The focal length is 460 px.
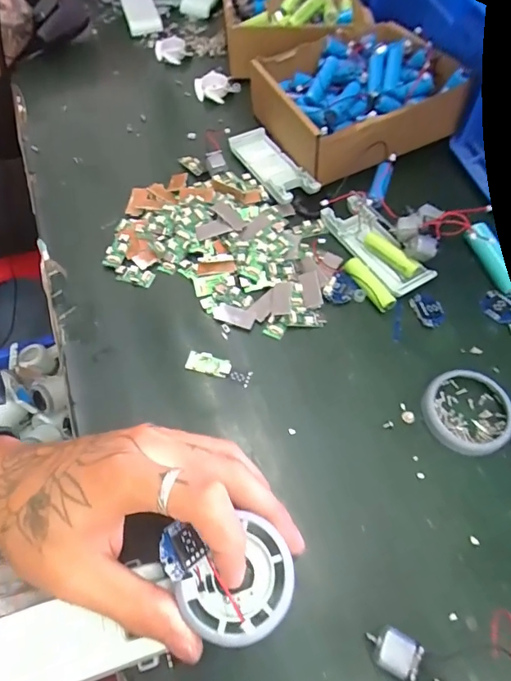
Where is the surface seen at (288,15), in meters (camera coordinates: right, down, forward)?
(0.034, -0.330, 0.466)

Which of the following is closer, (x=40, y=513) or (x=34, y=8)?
(x=40, y=513)

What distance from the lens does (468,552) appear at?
0.273 m

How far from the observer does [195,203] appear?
1.285 feet

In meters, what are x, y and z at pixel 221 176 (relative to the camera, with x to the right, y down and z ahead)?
(-0.031, -0.150, 0.417)

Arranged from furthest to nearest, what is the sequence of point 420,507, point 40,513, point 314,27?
1. point 314,27
2. point 420,507
3. point 40,513

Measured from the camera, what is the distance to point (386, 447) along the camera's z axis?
305 millimetres

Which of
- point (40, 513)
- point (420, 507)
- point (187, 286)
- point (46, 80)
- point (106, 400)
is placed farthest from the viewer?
point (46, 80)

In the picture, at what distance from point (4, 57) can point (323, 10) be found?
0.340 meters

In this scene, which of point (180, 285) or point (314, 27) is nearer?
point (180, 285)

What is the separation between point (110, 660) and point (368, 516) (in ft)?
0.524

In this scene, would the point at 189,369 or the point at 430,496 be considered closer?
the point at 430,496

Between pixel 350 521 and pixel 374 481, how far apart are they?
30mm

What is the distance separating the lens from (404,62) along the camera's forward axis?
1.416 ft

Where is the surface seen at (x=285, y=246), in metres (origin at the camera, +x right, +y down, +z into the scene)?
(0.025, -0.077, 0.376)

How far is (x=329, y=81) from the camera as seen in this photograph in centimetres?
42.9

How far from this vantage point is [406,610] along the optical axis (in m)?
0.258

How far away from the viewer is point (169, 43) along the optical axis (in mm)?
511

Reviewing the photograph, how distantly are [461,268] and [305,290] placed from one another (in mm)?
130

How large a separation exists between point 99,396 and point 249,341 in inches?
4.51

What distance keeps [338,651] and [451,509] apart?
10.7 cm

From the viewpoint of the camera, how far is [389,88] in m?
0.417

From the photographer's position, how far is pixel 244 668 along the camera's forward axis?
244 mm
